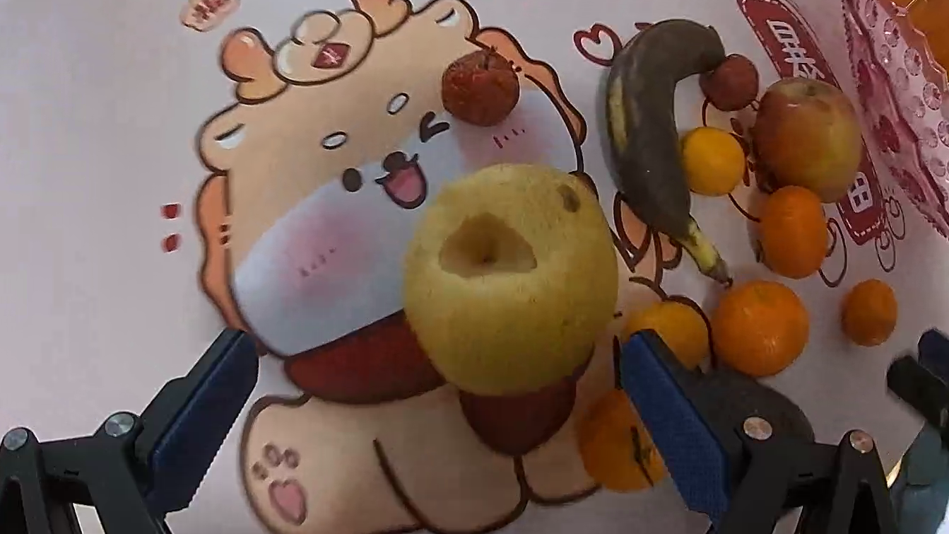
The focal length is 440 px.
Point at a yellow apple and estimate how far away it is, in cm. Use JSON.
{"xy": [509, 279], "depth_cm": 11.0}
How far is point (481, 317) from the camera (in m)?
0.108
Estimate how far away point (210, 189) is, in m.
0.169
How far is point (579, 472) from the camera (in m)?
0.143
